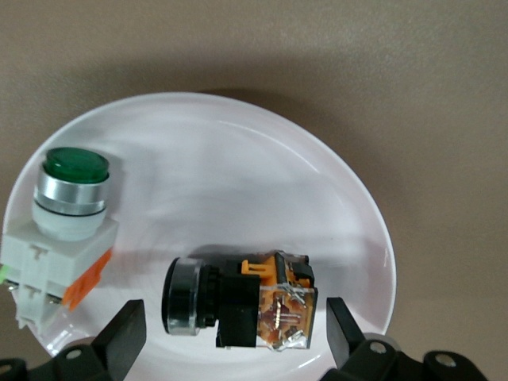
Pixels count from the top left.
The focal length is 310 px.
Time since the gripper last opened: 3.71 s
How far off are the gripper fingertips from the point near (242,301), in millimetres? Roughly is fine.
Answer:
Distance is 34 mm.
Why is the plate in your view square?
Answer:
The plate isn't square; it's round.
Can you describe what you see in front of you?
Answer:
I see two push-button-style electrical components on a round white plate, which sits on a plain brownish surface, with the dark fingers of my gripper at the bottom of the view.
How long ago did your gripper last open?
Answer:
My gripper last opened 3.71 s ago.
